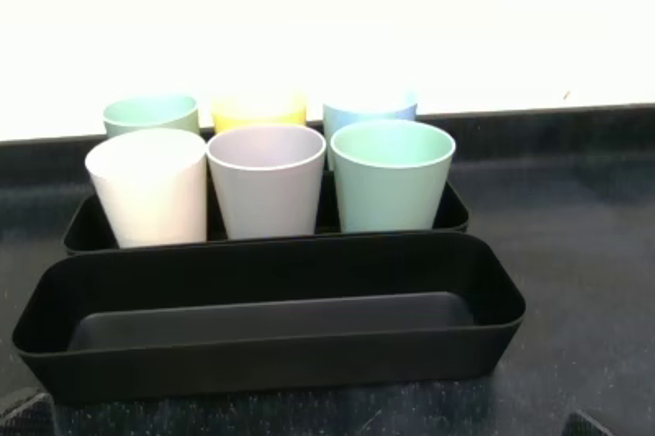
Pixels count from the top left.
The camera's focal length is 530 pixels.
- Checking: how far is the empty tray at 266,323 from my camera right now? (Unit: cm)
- 33 centimeters.
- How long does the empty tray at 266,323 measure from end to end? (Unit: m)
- 0.27 meters.
